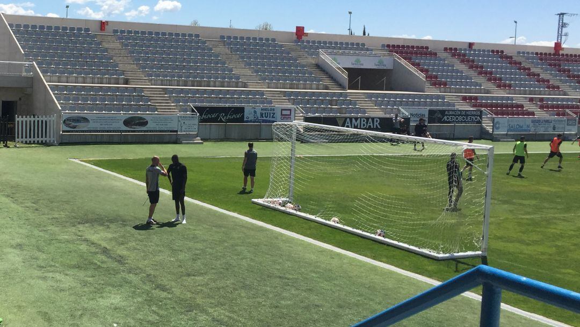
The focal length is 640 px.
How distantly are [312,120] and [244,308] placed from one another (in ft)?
98.0

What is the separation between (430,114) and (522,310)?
34840 millimetres

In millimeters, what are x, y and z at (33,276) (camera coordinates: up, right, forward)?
(-1926, -4378, 10859)

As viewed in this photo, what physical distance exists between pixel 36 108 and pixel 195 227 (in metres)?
24.0

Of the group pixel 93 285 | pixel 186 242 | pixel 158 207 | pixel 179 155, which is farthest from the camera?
pixel 179 155

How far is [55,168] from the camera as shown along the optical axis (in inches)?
928

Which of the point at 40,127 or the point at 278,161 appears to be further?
the point at 40,127

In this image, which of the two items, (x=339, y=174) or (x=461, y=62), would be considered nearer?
(x=339, y=174)

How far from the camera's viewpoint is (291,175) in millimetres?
20500

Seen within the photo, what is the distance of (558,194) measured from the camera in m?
23.2

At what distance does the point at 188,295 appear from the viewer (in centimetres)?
1045

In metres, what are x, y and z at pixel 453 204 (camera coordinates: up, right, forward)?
(-1.10, 4.33, 16.86)

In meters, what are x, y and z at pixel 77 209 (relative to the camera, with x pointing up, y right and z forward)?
(-1.19, -5.55, 16.61)

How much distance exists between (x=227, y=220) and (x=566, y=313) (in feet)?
29.9

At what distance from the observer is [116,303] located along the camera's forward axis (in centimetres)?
979

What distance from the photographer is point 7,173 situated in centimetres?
2152

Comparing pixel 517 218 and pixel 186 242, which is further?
pixel 517 218

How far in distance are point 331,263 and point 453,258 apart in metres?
3.07

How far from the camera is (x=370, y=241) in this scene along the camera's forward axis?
1561cm

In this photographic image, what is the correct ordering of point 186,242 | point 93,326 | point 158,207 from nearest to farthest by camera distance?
point 93,326
point 186,242
point 158,207

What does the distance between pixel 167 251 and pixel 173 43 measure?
3787 centimetres

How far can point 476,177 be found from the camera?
23.0 m

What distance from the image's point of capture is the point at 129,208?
17.3 meters
